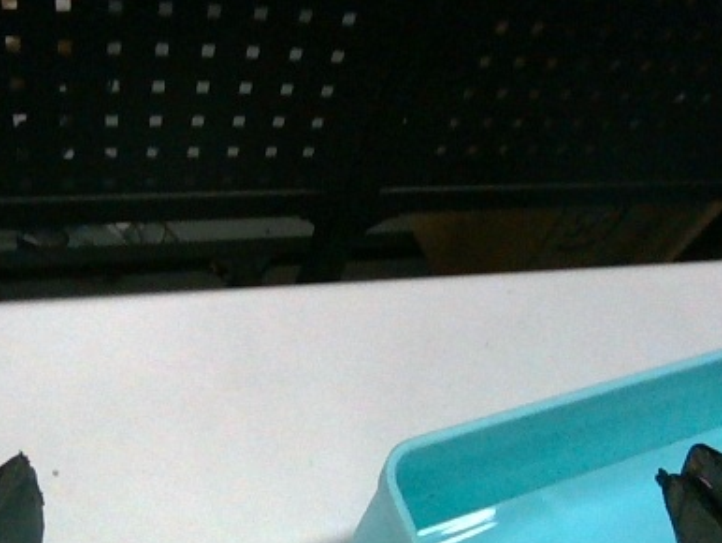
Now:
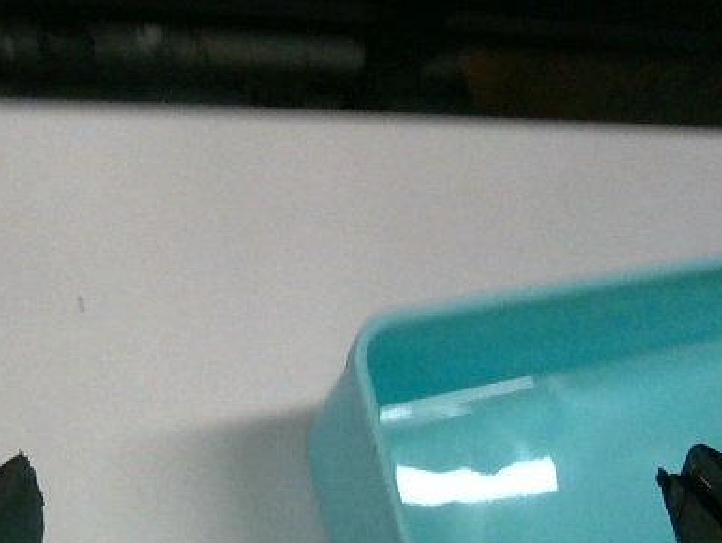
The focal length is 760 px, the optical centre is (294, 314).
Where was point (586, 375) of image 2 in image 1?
[552, 488]
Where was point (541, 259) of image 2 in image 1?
[498, 389]
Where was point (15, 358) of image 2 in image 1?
hidden
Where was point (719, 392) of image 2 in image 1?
hidden
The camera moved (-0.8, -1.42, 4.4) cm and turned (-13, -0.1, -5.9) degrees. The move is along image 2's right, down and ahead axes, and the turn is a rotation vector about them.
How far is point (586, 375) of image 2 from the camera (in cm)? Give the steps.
Same point in image 1: (552, 488)
Lens distortion: small
With the camera's turn undone = (552, 488) rotated by (13, 0.1, 5.9) degrees = (536, 338)
Parallax in x = 536 − 586 = -50 px
Pixels from centre = 536 − 294 = 242 px
Depth = (focal length × move right − pixels from centre × move ahead) ÷ parallax = (760 × (-0.8) − 242 × 4.4) ÷ (-50) = (-608 − 1064.8) ÷ (-50) = -1672.8 ÷ (-50) = 33.5 cm
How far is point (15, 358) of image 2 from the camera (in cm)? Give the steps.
Same point in image 1: hidden, so can't triangulate
Depth by eye ≈ 28.1 cm
